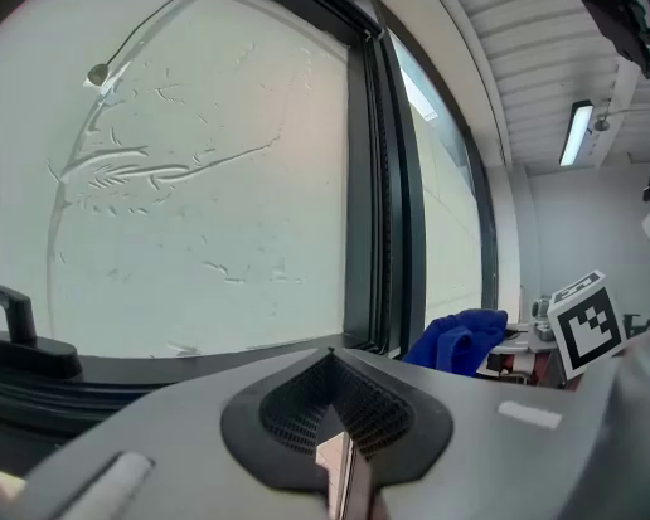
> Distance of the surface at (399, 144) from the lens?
306mm.
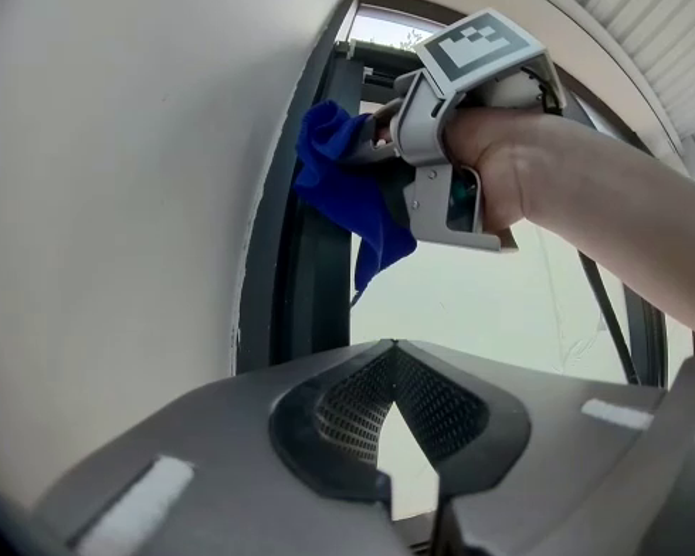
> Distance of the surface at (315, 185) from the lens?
179mm.
